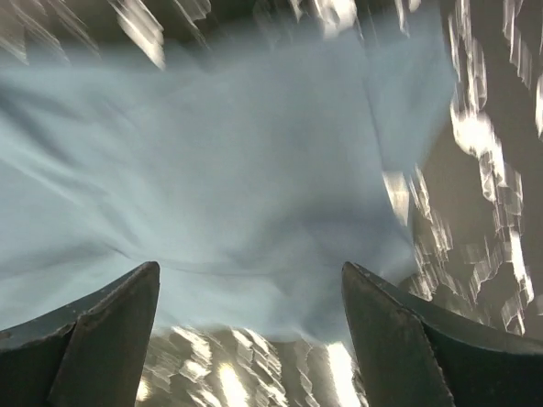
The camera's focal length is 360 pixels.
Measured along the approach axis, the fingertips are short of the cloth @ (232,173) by 12.8cm.
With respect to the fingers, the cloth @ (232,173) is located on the left.
